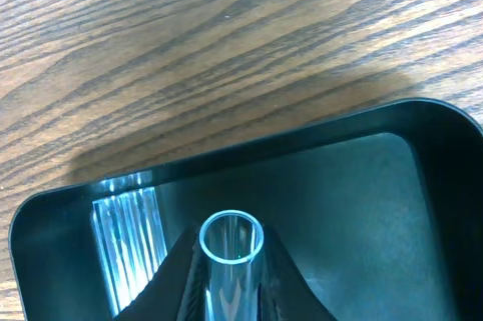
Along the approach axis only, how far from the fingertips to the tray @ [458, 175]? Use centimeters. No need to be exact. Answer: about 3 centimeters
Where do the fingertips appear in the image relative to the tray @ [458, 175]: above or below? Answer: below
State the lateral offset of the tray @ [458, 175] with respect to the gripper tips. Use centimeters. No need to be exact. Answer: 8 centimeters right
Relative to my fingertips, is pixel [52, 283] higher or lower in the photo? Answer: lower
